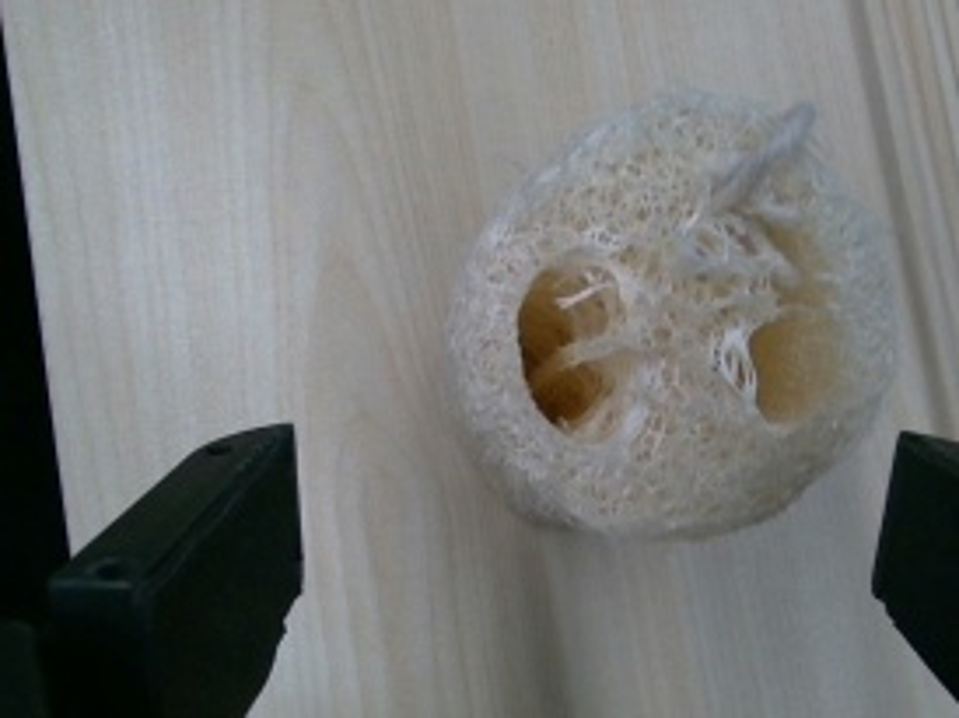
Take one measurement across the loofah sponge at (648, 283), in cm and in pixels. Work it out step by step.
Actual size ~ 6.1 cm
Edge pixels: (578, 142), (765, 515)
Size in the image = sqrt((765 - 578)**2 + (515 - 142)**2) = 417 px
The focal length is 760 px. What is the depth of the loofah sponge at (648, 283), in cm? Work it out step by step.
Distance = focal length * actual size / size in the image = 760 * 6.1 / 417 = 11.1 cm
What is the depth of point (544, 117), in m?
0.186
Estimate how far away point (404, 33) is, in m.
0.185
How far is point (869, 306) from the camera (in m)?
0.113
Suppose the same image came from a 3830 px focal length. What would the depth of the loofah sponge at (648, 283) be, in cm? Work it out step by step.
Distance = focal length * actual size / size in the image = 3830 * 6.1 / 417 = 56.0 cm
